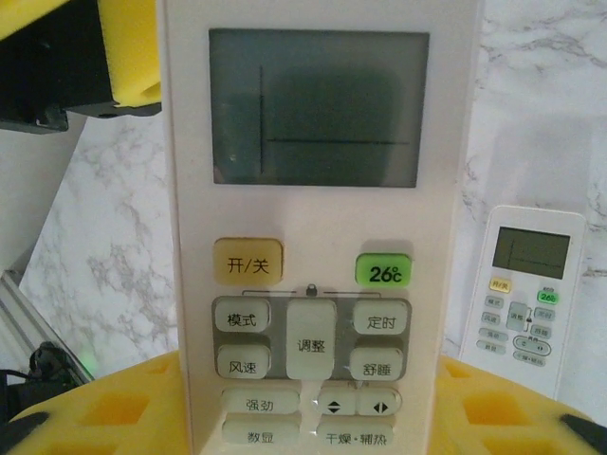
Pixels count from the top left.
Query: Tell me if the white remote control @ x=318, y=143 is nearer to the camera than 1.9 in.
A. Yes B. No
Result: B
Query: Measure the straight-line distance from the white remote control @ x=318, y=143 to the handset @ x=529, y=284.
A. 4.7 in B. 2.6 in C. 8.5 in D. 1.5 in
Result: C
Query: Between the spot at pixel x=167, y=90 and the handset @ x=529, y=284, which is further from where the shot was taken?
A. the handset @ x=529, y=284 B. the spot at pixel x=167, y=90
Result: A
Query: Work out how far the spot at pixel x=506, y=373 is from the spot at pixel x=167, y=90.
A. 9.5 in B. 6.6 in
Result: A
Query: Need depth of the spot at pixel x=597, y=130 from the camera.
A. 9.4 in B. 13.8 in C. 6.3 in D. 20.4 in
Result: A
Query: Could you estimate how far the spot at pixel x=404, y=359 is from the camera?
A. 2.9 in B. 6.3 in C. 0.6 in D. 1.4 in
Result: A
